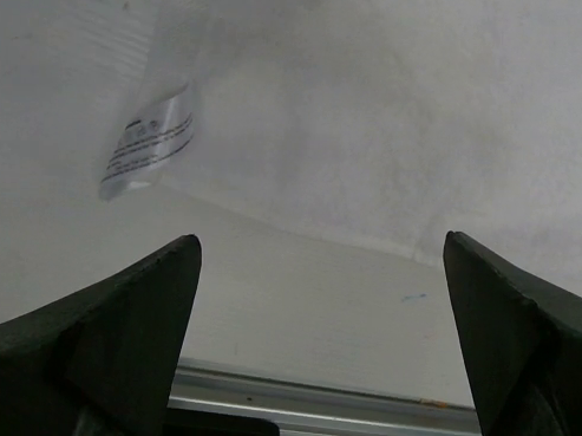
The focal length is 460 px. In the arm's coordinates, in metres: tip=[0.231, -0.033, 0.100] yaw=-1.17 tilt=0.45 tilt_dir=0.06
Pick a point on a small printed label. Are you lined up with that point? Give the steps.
Small printed label: pixel (161, 130)
Where the gripper would land: (301, 139)
Error right in the image: about -0.066 m
Error up in the image: about 0.009 m
Image right, in the arm's axes = (cos(yaw), sin(yaw)) = (cos(-1.17), sin(-1.17)) = (0.390, -0.921)
Image up, in the arm's axes = (-sin(yaw), cos(yaw)) = (0.921, 0.390)
Move = error right * image right + error up * image up = -0.066 * (0.390, -0.921) + 0.009 * (0.921, 0.390) = (-0.017, 0.064) m
New position = tip + move = (0.231, -0.033) + (-0.017, 0.064) = (0.214, 0.031) m
Length of the move = sqrt((-0.017)^2 + 0.064^2) = 0.066 m
Lined up (within 0.02 m)? 0.066 >= 0.02, so no
